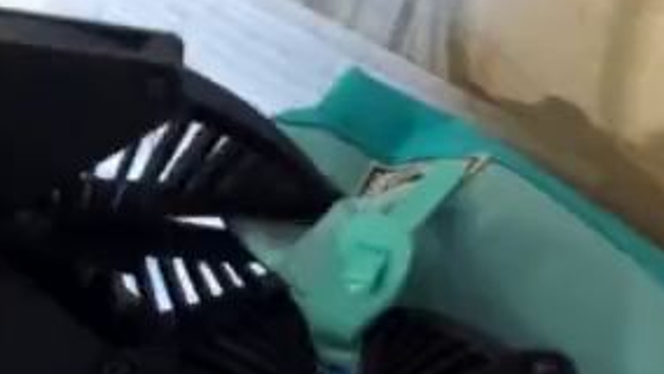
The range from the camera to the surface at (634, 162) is 25 centimeters.
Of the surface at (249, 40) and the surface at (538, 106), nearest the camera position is the surface at (538, 106).
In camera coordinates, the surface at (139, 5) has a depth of 34 centimeters.
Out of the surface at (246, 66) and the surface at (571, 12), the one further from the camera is the surface at (246, 66).
